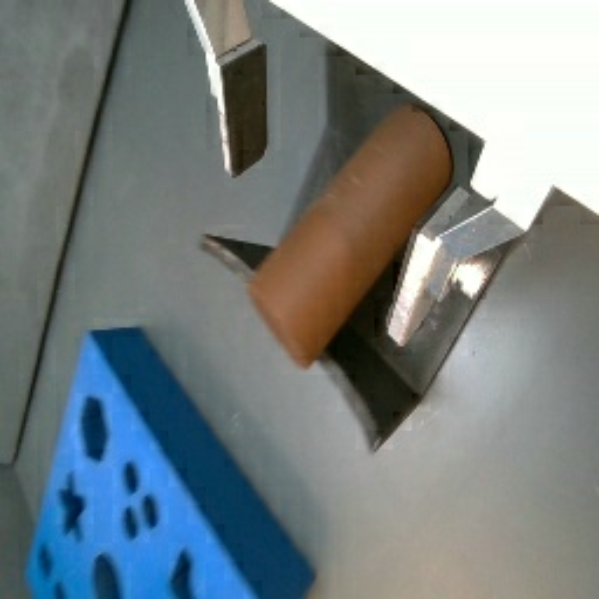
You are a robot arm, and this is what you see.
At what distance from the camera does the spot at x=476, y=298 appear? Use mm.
Somewhere near 188 millimeters.
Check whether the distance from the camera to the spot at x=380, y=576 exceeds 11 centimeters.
Yes.
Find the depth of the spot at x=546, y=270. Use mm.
I'd say 178 millimeters.
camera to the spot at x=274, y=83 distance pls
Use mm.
About 262 millimeters.
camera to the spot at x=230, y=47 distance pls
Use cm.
Maybe 12.4 centimeters.
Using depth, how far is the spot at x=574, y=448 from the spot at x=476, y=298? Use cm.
It comes to 6.8 centimeters.
